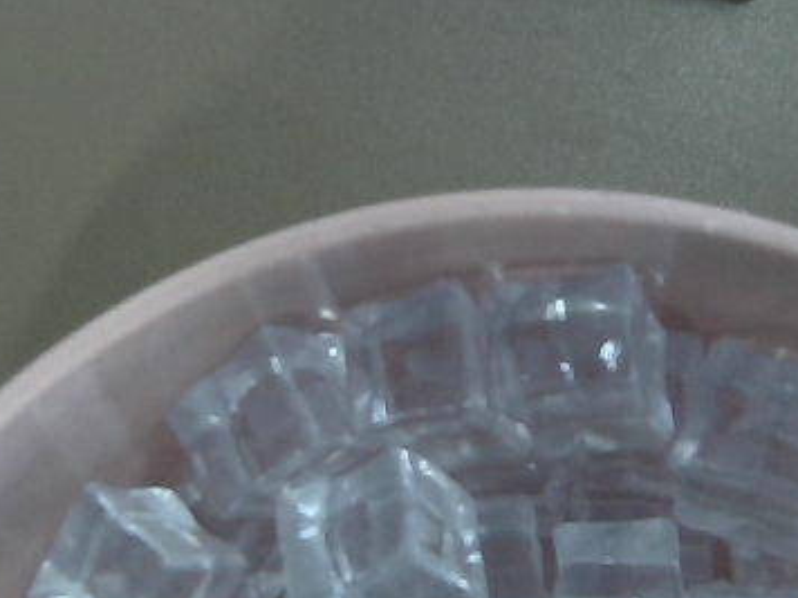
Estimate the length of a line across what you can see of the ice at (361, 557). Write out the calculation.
True size: about 3.1 cm
Edge pixels: (287, 587), (474, 512)
Size in the image = sqrt((474 - 287)^2 + (587 - 512)^2) = 201 px
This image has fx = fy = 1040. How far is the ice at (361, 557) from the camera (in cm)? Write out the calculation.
Distance from the camera = focal length * true size / size in the image = 1040 * 3.1 / 201 = 16.0 cm
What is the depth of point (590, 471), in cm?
15.9
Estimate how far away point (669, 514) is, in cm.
16.0
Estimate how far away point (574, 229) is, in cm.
13.2
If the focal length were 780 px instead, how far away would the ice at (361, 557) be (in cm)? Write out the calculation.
Distance from the camera = focal length * true size / size in the image = 780 * 3.1 / 201 = 12.0 cm
